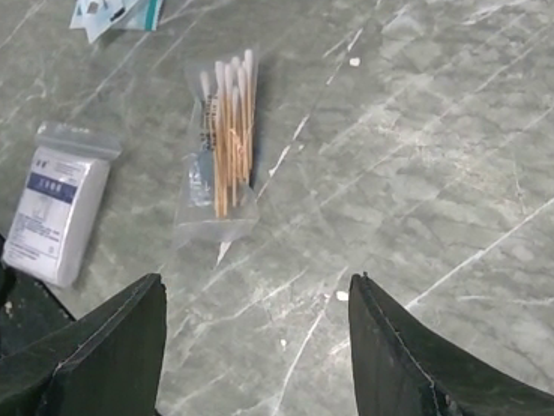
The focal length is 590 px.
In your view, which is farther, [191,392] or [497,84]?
[191,392]

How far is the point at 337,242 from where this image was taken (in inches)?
13.55

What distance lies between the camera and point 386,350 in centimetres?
9.7

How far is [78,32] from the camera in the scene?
1.642 ft

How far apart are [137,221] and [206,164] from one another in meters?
0.068

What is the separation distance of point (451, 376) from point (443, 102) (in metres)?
0.268

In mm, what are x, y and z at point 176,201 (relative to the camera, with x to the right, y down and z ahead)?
(-70, -4, 410)

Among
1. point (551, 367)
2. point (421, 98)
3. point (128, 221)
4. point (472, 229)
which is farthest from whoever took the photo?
point (128, 221)

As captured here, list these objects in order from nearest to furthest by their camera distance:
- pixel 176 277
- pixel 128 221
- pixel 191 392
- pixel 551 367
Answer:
pixel 551 367, pixel 191 392, pixel 176 277, pixel 128 221

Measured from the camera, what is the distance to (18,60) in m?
0.535

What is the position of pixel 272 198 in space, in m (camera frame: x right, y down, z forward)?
(-0.003, -0.006, 0.372)

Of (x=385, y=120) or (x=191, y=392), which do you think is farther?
(x=191, y=392)

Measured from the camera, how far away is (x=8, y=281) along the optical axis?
0.470m

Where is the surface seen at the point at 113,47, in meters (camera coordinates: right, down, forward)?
(-0.132, -0.129, 0.475)

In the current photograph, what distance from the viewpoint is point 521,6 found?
320 mm

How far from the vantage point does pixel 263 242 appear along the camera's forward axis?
36.8 centimetres

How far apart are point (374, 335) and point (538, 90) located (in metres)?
0.246

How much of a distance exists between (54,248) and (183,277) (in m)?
0.107

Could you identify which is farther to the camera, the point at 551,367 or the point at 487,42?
the point at 487,42

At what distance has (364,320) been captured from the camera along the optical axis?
12.0cm

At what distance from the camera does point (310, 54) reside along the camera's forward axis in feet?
1.249

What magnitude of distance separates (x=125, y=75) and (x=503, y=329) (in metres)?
0.330

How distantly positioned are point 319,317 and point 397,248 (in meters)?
0.060
